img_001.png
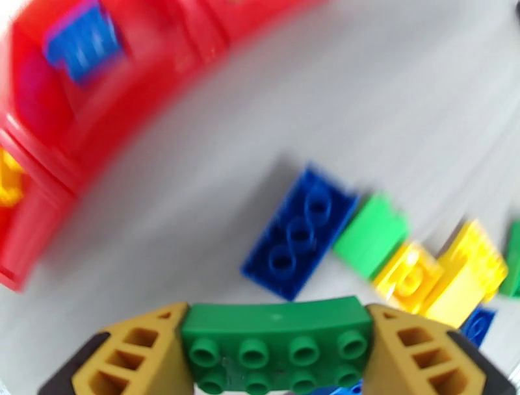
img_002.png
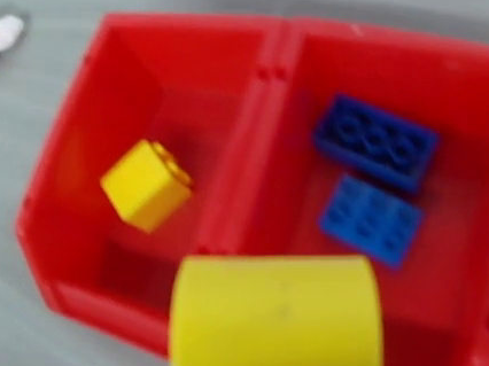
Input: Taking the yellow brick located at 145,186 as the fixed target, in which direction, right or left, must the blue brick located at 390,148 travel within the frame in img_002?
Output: left
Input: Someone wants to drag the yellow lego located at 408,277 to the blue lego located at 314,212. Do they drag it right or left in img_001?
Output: left
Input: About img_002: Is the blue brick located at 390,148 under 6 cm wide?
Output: yes
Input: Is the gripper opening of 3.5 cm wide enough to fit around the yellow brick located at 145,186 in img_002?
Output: no
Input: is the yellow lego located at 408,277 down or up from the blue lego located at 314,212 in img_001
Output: down
